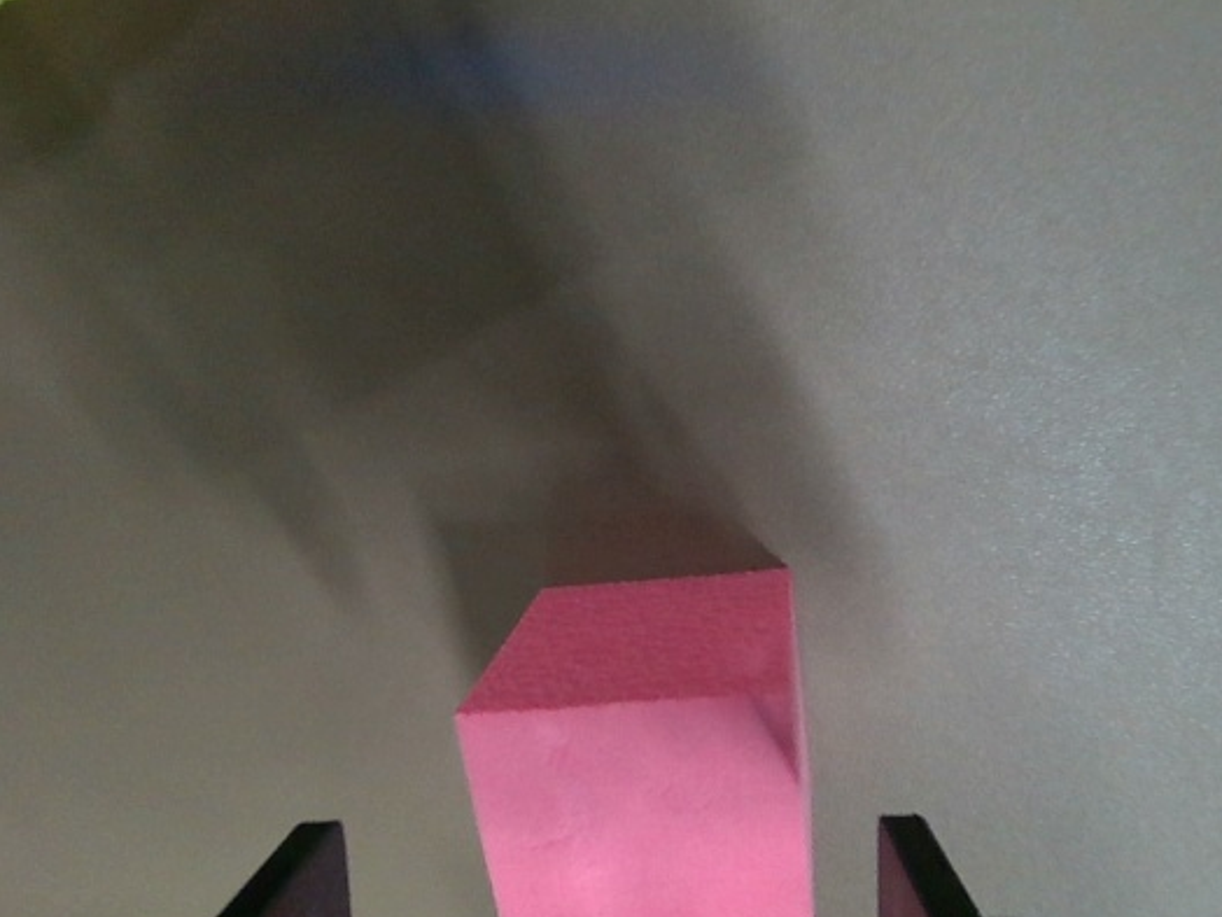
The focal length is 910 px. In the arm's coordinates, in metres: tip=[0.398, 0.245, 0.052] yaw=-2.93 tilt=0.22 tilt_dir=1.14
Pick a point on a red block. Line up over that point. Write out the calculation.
Red block: pixel (649, 806)
Going straight down, the gripper lands at: (615, 829)
Gap right in the image ~ 0.007 m
Gap up in the image ~ 0.008 m
Image right, in the arm's axes = (cos(yaw), sin(yaw)) = (cos(-2.93), sin(-2.93)) = (-0.978, -0.210)
Image up, in the arm's axes = (-sin(yaw), cos(yaw)) = (0.210, -0.978)
Move = gap right * image right + gap up * image up = 0.007 * (-0.978, -0.210) + 0.008 * (0.210, -0.978) = (-0.005, -0.009) m
New position = tip + move = (0.398, 0.245) + (-0.005, -0.009) = (0.393, 0.236) m
Distance to move = sqrt((-0.005)**2 + (-0.009)**2) = 0.010 m
Lined up before the move (within 0.02 m)? 0.010 < 0.02, so yes
